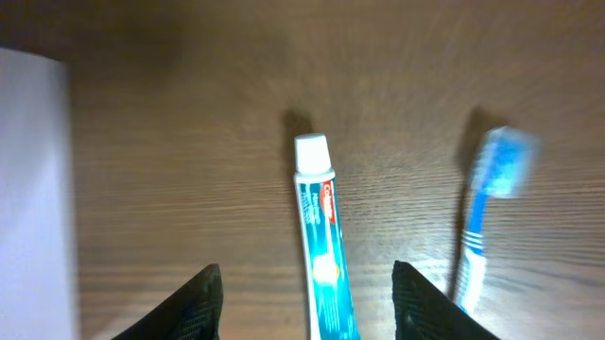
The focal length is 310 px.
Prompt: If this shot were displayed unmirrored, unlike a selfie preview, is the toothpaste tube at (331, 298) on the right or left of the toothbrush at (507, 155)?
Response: left

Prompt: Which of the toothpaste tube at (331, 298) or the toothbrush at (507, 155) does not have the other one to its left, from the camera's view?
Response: the toothpaste tube

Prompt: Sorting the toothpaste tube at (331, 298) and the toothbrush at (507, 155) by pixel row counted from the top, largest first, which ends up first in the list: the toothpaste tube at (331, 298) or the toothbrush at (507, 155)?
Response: the toothpaste tube

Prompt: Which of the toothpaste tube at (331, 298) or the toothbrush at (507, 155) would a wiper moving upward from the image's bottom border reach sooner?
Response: the toothpaste tube

